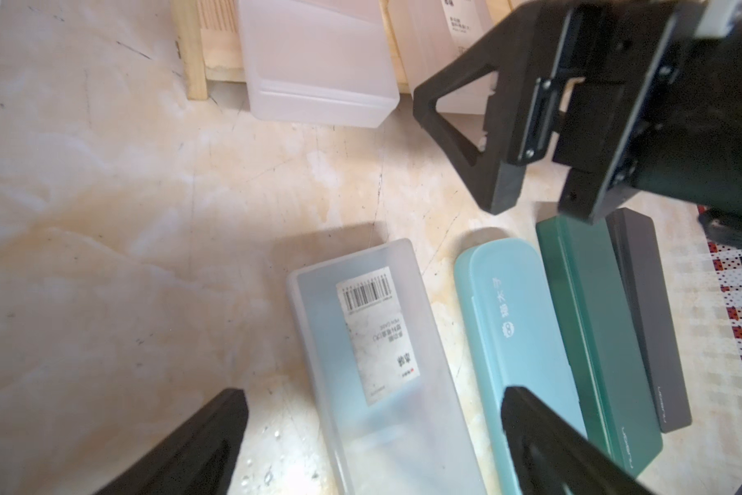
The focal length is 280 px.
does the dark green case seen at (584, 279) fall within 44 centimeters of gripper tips yes
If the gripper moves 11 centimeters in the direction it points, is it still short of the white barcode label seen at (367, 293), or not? no
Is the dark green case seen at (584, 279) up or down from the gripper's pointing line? down
